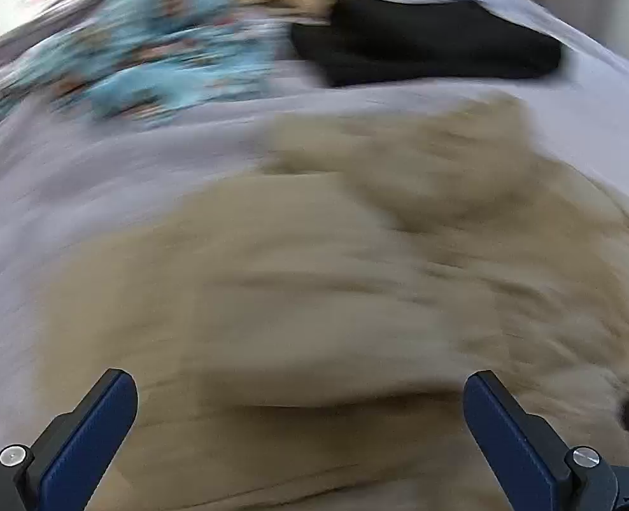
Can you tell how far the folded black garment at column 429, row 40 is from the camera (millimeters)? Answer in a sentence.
In this image, the depth of the folded black garment at column 429, row 40 is roughly 507 millimetres.
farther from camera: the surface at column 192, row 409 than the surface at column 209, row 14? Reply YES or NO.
NO
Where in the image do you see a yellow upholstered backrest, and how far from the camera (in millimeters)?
The camera can't see the yellow upholstered backrest from here.
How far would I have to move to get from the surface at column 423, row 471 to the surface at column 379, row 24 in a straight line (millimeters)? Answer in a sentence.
Measured in 3D, the distance from the surface at column 423, row 471 to the surface at column 379, row 24 is 541 millimetres.
